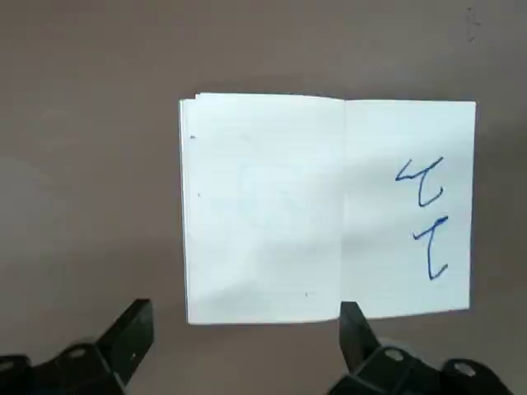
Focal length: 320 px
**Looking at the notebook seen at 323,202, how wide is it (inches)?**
Around 11 inches, I'd say.

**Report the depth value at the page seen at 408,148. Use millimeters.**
Close to 306 millimeters.

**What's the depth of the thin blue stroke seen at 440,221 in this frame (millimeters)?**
Around 315 millimeters.

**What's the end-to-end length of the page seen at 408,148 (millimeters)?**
Best guess, 211 millimeters.

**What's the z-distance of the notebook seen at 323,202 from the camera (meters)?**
0.30 meters from the camera.

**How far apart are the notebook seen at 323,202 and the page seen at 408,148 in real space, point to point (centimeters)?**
Somewhere around 10 centimeters.

